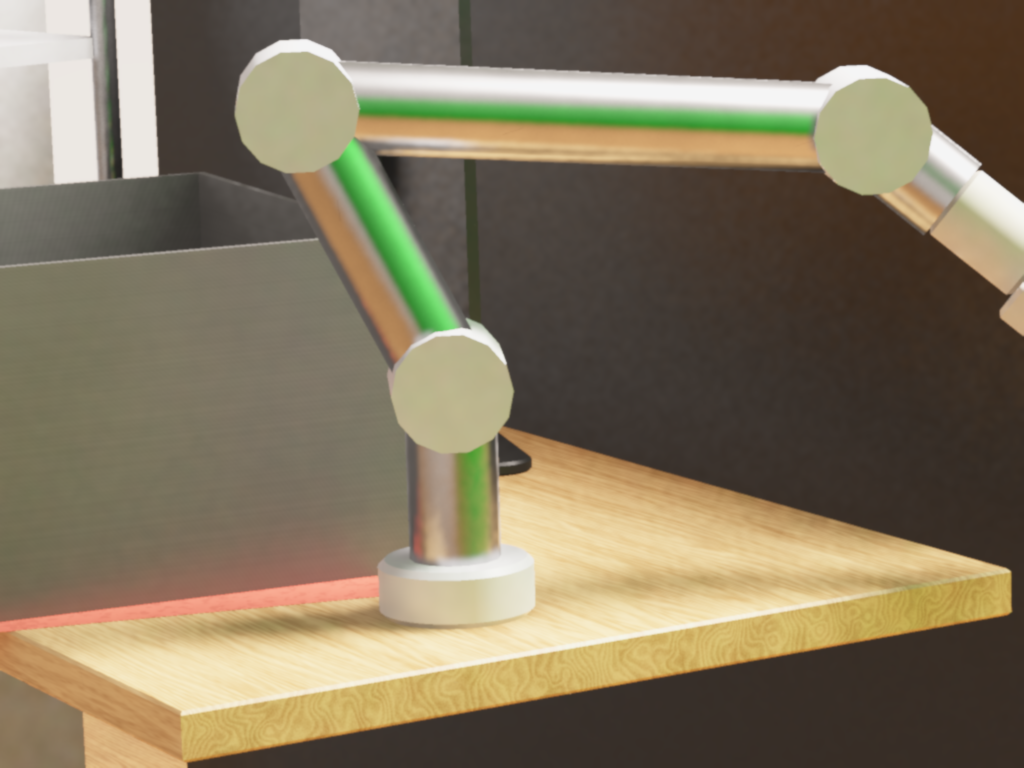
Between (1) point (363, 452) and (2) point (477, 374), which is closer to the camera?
(2) point (477, 374)

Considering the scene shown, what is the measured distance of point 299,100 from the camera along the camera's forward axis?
7.419 ft

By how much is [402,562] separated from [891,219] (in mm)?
551

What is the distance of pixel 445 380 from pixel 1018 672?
56.3 centimetres

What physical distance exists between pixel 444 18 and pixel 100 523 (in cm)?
43.1

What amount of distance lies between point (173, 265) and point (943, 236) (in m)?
0.48

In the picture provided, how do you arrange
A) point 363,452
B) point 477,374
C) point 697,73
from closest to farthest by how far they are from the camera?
point 477,374 < point 363,452 < point 697,73

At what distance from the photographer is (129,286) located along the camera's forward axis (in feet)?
7.79

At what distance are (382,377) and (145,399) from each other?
0.16 m

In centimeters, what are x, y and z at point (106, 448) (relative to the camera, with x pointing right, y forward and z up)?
(-25.1, 238.3, -4.0)

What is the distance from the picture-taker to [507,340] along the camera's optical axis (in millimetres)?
3214

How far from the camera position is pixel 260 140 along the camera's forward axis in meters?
2.26

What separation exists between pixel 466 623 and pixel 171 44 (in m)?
1.51

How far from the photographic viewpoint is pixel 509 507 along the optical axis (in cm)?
266.6

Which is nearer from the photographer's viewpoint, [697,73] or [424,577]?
[424,577]

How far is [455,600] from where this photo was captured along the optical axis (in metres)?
2.31

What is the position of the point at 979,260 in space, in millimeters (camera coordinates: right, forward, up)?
(288, 2369, 76)

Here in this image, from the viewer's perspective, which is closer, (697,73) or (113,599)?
(113,599)

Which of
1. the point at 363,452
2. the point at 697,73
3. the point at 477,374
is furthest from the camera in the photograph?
the point at 697,73

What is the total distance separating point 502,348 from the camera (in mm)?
3223

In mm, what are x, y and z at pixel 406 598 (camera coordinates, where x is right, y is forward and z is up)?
(-64, 2320, -129)

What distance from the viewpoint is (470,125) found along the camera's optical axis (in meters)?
2.30

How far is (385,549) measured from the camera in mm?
2466
